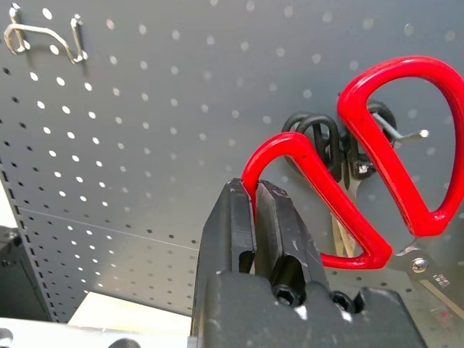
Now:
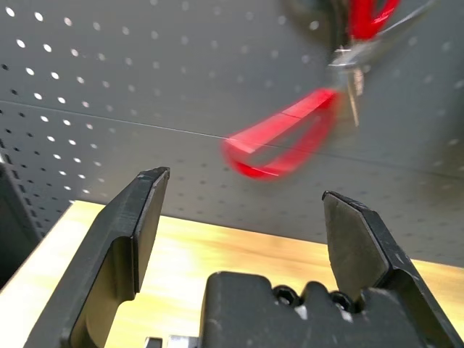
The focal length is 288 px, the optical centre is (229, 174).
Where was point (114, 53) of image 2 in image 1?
[136, 188]
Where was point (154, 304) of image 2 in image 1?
out of view
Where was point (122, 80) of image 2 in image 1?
[142, 207]
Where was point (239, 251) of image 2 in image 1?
out of view
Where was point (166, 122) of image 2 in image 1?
[178, 241]
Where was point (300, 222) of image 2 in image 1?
hidden
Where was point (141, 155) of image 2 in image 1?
[153, 262]
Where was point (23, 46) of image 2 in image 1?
[59, 176]
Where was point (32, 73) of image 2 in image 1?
[64, 195]
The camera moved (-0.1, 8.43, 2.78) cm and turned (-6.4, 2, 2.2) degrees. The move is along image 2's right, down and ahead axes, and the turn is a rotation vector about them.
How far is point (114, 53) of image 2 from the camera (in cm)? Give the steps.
In image 1: (136, 188)
Lens distortion: small
Without the rotation = (136, 188) rotated by (6.4, -2, -2.2) degrees = (125, 160)
Disparity in y = 160 − 53 = 107 px
Pixels from centre = 160 − 174 = -14 px
Depth = (focal length × move down − pixels from centre × move ahead) ÷ disparity = (288 × 8.43 − (-14) × 2.78) ÷ 107 = (2427.84 − (-38.92)) ÷ 107 = 2466.76 ÷ 107 = 23.1 cm
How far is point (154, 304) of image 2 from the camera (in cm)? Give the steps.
In image 1: out of view, so can't triangulate
Depth by eye ≈ 26.9 cm
